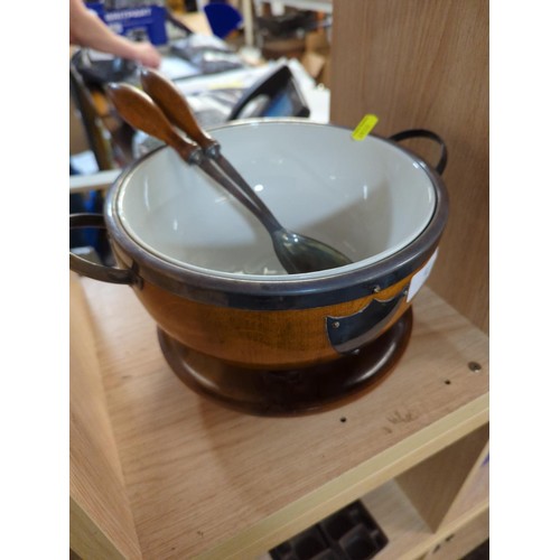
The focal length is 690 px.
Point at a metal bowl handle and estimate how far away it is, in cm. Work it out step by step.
Pixel: (91, 266)
Edges: (74, 214), (112, 282)
Span in pixels = √((112 - 74)² + (282 - 214)²) = 78 px
Physical span ≈ 4.6 cm
Depth = focal length × physical span / span in pixels = 690 × 4.6 / 78 = 40.7 cm
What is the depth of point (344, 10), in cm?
55.0
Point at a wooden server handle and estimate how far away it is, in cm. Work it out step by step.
Pixel: (150, 119)
Edges: (109, 84), (199, 160)
Span in pixels = √((199 - 109)² + (160 - 84)²) = 118 px
Physical span ≈ 8.2 cm
Depth = focal length × physical span / span in pixels = 690 × 8.2 / 118 = 47.9 cm
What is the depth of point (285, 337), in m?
0.386
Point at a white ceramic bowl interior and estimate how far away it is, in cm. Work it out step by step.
Pixel: (294, 189)
Edges: (117, 210), (432, 187)
Span in pixels = √((432 - 117)² + (210 - 187)²) = 316 px
Physical span ≈ 24.3 cm
Depth = focal length × physical span / span in pixels = 690 × 24.3 / 316 = 53.1 cm
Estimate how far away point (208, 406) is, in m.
0.471
